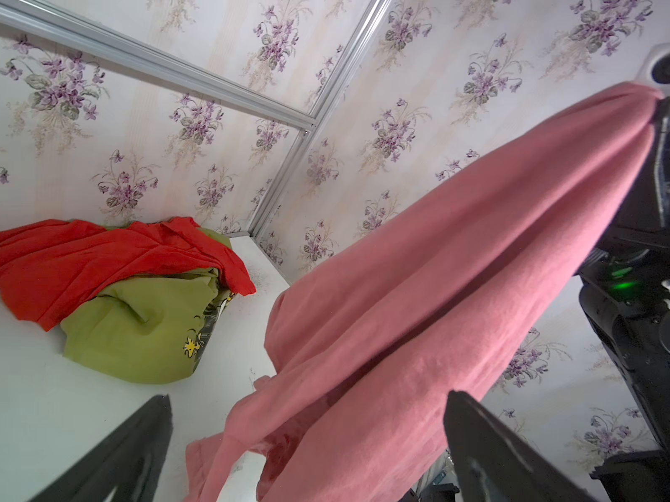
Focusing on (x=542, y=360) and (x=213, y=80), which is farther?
(x=542, y=360)

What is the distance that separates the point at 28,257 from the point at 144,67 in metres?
0.330

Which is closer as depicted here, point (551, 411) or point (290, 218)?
point (551, 411)

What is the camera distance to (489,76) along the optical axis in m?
0.648

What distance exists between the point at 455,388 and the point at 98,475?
17.2 centimetres

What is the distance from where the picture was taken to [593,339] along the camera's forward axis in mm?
638

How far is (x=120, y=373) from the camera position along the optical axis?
1.351 feet

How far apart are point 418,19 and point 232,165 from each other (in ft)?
1.852

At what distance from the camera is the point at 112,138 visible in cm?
47.4

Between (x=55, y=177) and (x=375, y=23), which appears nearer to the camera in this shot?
(x=55, y=177)

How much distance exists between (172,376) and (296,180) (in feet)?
2.042

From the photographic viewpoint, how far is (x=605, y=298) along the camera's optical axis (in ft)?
1.042

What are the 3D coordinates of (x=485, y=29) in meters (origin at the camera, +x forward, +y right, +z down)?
(0.637, 0.324, -0.451)

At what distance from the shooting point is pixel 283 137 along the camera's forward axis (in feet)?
2.607

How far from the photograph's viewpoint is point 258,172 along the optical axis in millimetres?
820

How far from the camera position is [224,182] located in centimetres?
74.9

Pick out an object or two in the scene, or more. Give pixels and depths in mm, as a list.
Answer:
- olive cloth (140, 335): 401 mm
- red cloth (88, 260): 423 mm

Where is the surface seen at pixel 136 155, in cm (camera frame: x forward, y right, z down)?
(52.5, -39.6, -17.8)
